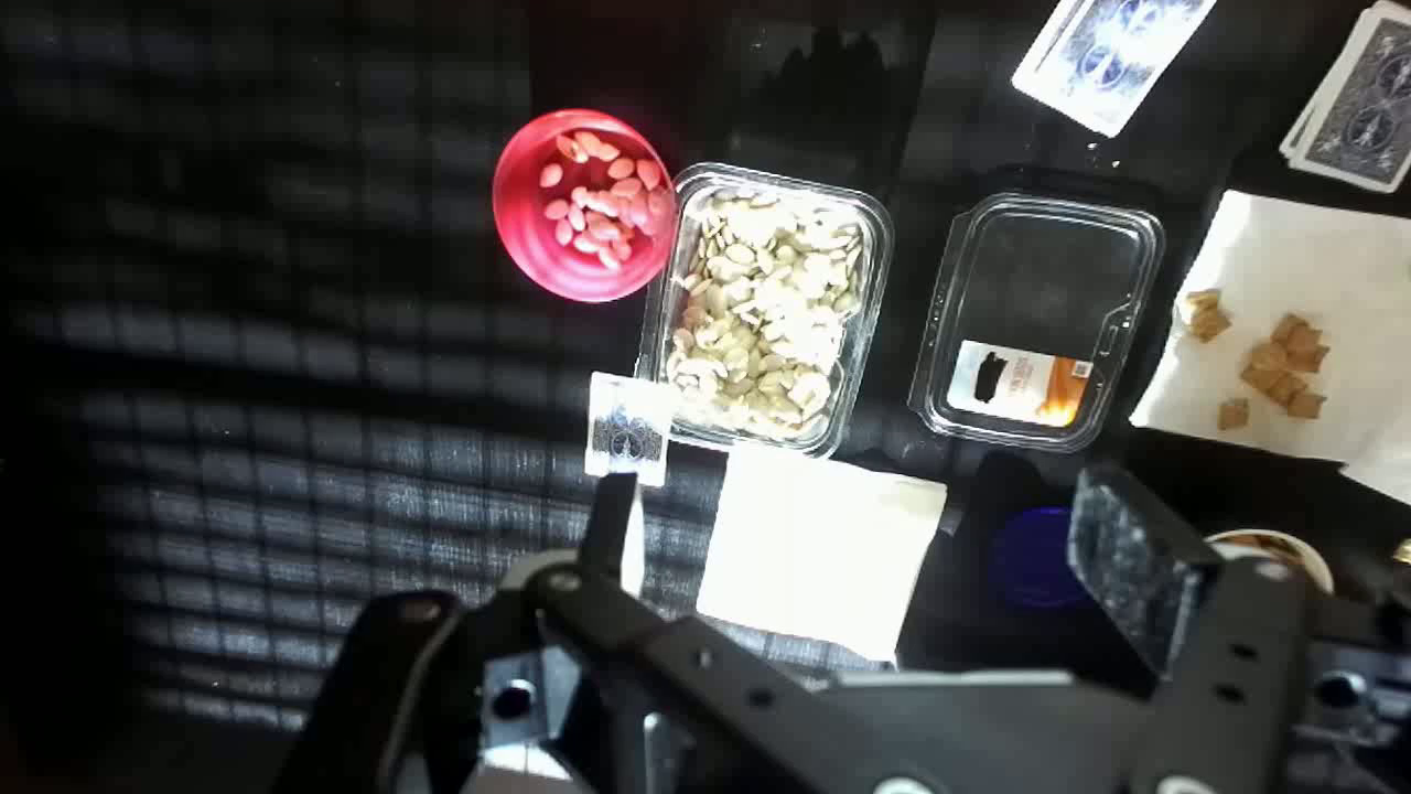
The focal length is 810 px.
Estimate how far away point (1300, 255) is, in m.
0.521
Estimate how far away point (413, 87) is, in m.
0.548
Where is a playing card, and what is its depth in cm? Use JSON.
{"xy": [628, 429], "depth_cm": 63.6}
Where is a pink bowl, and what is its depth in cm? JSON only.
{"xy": [534, 245], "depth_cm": 56.4}
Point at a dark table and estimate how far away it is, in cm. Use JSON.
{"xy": [276, 330], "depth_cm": 64.3}
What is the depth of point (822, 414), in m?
0.561
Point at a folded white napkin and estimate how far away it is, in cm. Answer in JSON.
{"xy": [821, 550], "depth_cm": 65.5}
